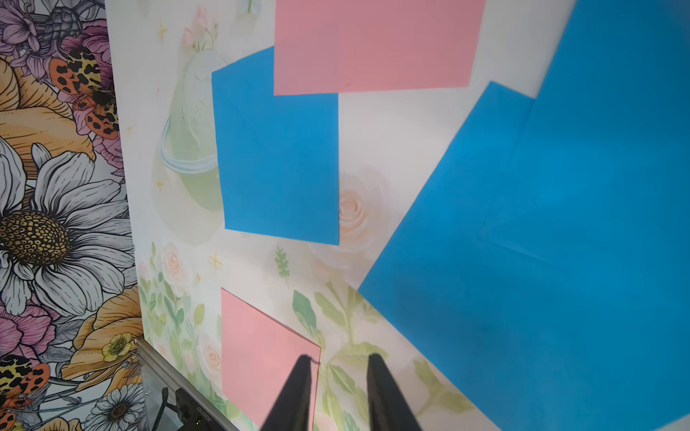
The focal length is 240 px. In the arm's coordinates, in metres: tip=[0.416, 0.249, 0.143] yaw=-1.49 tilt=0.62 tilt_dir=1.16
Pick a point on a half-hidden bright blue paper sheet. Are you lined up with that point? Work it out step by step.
Half-hidden bright blue paper sheet: at (276, 135)
Spot straight below the gripper: (424, 263)
Error right in the picture ≈ -0.163 m
Error up in the picture ≈ 0.106 m
Picture right, in the arm's axes = (cos(yaw), sin(yaw)) = (cos(-1.49), sin(-1.49)) = (0.081, -0.997)
Picture up, in the arm's axes = (-sin(yaw), cos(yaw)) = (0.997, 0.081)
Move = error right × picture right + error up × picture up = -0.163 × (0.081, -0.997) + 0.106 × (0.997, 0.081) = (0.092, 0.171) m
Target = tip + move = (0.416, 0.249) + (0.092, 0.171) = (0.508, 0.420) m
Distance to move = √(0.092² + 0.171²) = 0.194 m
Lined up (within 0.02 m)? 0.194 ≥ 0.02, so no
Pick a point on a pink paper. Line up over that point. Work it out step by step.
Pink paper: at (348, 45)
Spot straight below the gripper: (424, 263)
Error right in the picture ≈ -0.074 m
Error up in the picture ≈ 0.169 m
Picture right, in the arm's axes = (cos(yaw), sin(yaw)) = (cos(-1.49), sin(-1.49)) = (0.081, -0.997)
Picture up, in the arm's axes = (-sin(yaw), cos(yaw)) = (0.997, 0.081)
Move = error right × picture right + error up × picture up = -0.074 × (0.081, -0.997) + 0.169 × (0.997, 0.081) = (0.162, 0.087) m
Target = tip + move = (0.416, 0.249) + (0.162, 0.087) = (0.578, 0.336) m
Distance to move = √(0.162² + 0.087²) = 0.184 m
Lined up to begin with (within 0.02 m)? 0.184 ≥ 0.02, so no
